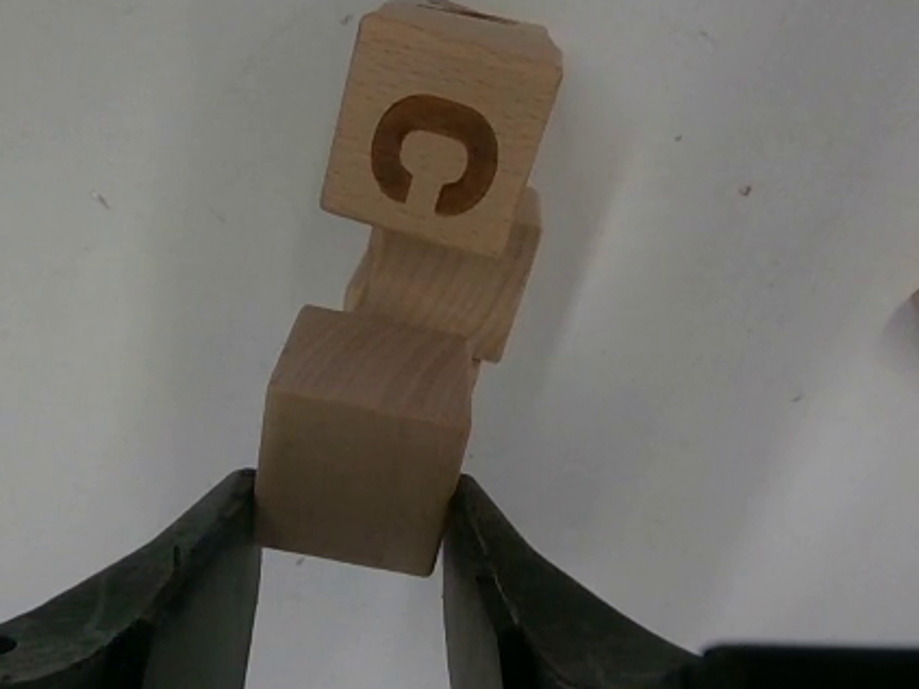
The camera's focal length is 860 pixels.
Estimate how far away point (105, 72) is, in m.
0.232
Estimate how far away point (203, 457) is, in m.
0.286
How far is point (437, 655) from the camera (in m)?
0.311
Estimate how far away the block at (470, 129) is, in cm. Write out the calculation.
Real span ≈ 2.9 cm
Edges: (344, 98), (538, 147)
Span in the image = √((538 − 344)² + (147 − 98)²) = 200 px
Distance = focal length × real span / span in the image = 860 × 2.9 / 200 = 12.5 cm
